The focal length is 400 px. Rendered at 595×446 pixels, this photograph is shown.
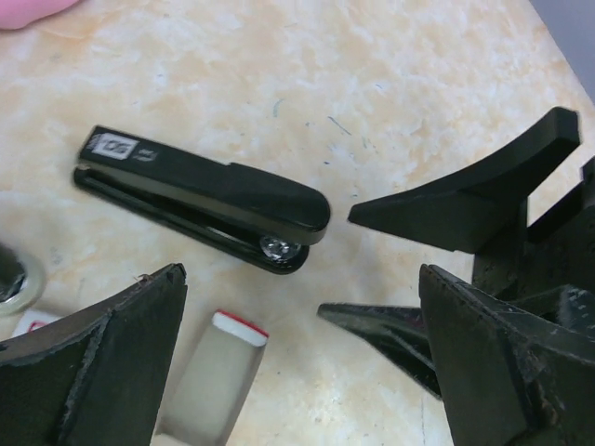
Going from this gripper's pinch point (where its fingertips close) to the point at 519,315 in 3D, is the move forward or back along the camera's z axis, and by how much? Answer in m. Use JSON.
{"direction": "back", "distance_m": 0.053}

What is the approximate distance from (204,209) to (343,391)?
0.506ft

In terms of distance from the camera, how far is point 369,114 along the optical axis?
0.35 meters

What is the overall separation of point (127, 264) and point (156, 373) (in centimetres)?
14.0

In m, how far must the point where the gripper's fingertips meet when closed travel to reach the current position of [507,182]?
0.11

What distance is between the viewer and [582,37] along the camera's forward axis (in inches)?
20.71

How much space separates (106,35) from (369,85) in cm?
21.6

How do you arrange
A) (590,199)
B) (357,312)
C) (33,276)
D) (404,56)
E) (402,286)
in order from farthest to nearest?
1. (404,56)
2. (402,286)
3. (33,276)
4. (357,312)
5. (590,199)

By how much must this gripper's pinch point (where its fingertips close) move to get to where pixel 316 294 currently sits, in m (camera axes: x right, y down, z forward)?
(0.012, 0.031, 0.135)

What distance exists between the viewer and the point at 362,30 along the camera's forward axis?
380mm

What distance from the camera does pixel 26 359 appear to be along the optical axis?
0.218 feet

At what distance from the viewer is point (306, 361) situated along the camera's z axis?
0.879ft

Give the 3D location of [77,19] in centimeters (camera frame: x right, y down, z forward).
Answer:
(-15.3, -14.2, 27.8)

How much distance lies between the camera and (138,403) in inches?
4.23

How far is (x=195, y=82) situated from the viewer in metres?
0.30

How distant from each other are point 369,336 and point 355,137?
188 millimetres

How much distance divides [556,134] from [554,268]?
5.6 centimetres

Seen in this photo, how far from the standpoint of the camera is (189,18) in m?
0.31

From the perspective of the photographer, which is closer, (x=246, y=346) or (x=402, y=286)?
(x=246, y=346)

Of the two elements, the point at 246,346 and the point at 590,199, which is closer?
the point at 590,199

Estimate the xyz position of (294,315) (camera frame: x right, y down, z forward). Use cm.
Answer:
(-0.2, 6.3, 27.5)

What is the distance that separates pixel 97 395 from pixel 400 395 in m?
0.25

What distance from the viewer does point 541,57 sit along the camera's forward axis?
0.48 meters

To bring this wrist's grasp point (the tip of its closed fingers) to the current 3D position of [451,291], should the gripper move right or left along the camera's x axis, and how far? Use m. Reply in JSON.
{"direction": "right", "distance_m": 0.044}

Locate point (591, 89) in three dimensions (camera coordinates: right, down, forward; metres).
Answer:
(0.380, -0.173, 0.510)

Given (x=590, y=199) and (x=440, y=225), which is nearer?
(x=590, y=199)

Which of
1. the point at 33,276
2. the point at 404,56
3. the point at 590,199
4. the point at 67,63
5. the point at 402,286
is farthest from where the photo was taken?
the point at 404,56
